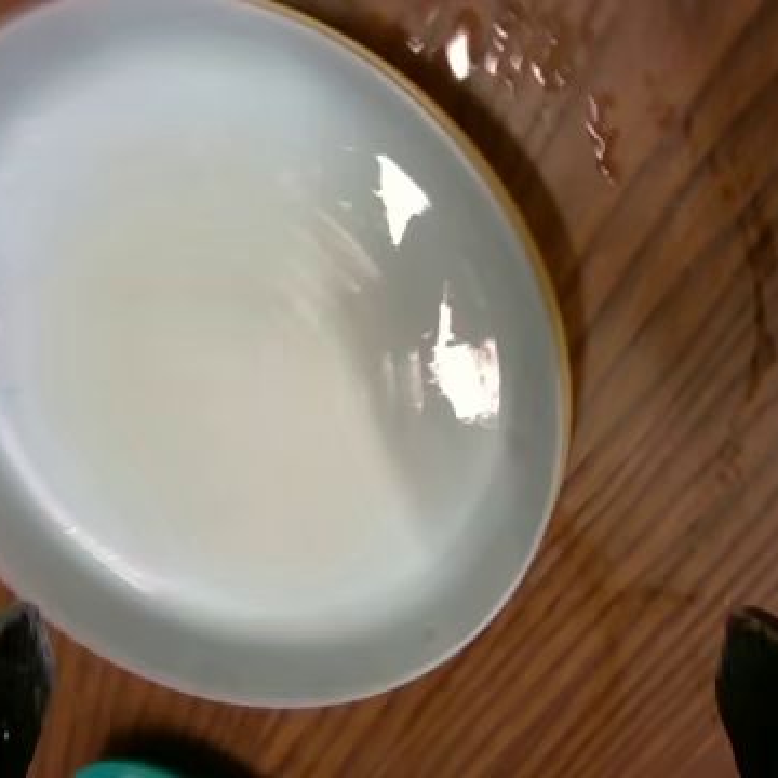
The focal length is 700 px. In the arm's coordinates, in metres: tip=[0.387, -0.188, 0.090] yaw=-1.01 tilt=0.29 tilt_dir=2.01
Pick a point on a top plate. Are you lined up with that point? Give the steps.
Top plate: pixel (210, 305)
Spot straight below the gripper: (487, 387)
Gap right in the image ≈ -0.078 m
Gap up in the image ≈ 0.015 m
Image right, in the arm's axes = (cos(yaw), sin(yaw)) = (cos(-1.01), sin(-1.01)) = (0.532, -0.847)
Image up, in the arm's axes = (-sin(yaw), cos(yaw)) = (0.847, 0.532)
Move = gap right × image right + gap up × image up = -0.078 × (0.532, -0.847) + 0.015 × (0.847, 0.532) = (-0.029, 0.074) m
New position = tip + move = (0.387, -0.188) + (-0.029, 0.074) = (0.358, -0.114) m
Length of the move = √((-0.029)² + 0.074²) = 0.079 m
Lined up (within 0.02 m)? 0.079 ≥ 0.02, so no
